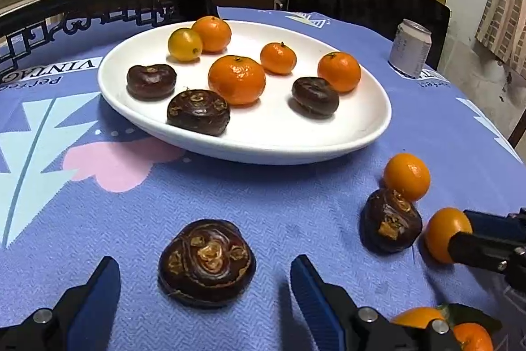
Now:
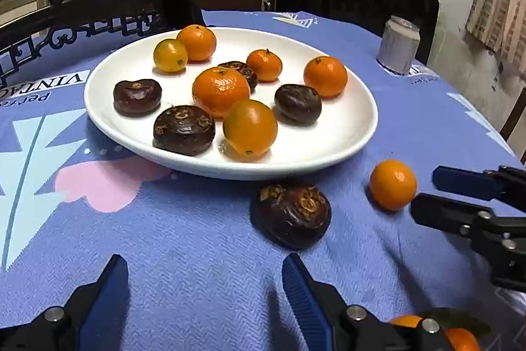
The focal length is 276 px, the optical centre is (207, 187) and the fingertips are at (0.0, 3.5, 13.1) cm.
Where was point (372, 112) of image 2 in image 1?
[386, 108]
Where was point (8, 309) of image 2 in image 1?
[5, 288]
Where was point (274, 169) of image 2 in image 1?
[289, 153]
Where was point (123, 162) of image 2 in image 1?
[135, 143]
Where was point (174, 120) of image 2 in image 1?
[190, 102]
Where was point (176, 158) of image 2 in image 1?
[191, 138]
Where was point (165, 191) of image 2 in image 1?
[177, 173]
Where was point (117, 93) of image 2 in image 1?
[131, 76]
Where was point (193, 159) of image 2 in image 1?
[208, 138]
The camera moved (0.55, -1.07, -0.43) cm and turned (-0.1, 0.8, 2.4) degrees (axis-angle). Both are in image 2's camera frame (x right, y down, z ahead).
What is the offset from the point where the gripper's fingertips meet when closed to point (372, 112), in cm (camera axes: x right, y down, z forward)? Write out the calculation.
Same point in image 1: (386, 108)
Lens distortion: too large to triangulate
Depth by eye ≈ 18.9 cm
Right of the camera ≈ 13.5 cm
Down from the camera ≈ -6.1 cm
Offset = (right, down, depth) - fingertips = (13.5, -6.1, 18.9) - (0.0, 3.5, 13.1) = (13.5, -9.6, 5.8) cm
Between the fingers? no
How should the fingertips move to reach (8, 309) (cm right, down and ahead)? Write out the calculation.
Same point in image 1: (5, 288)
Lens distortion: too large to triangulate
Depth by eye ≈ 11.6 cm
Right of the camera ≈ -11.4 cm
Down from the camera ≈ 7.0 cm
Offset = (right, down, depth) - fingertips = (-11.4, 7.0, 11.6) - (0.0, 3.5, 13.1) = (-11.4, 3.5, -1.5) cm
Between the fingers? no
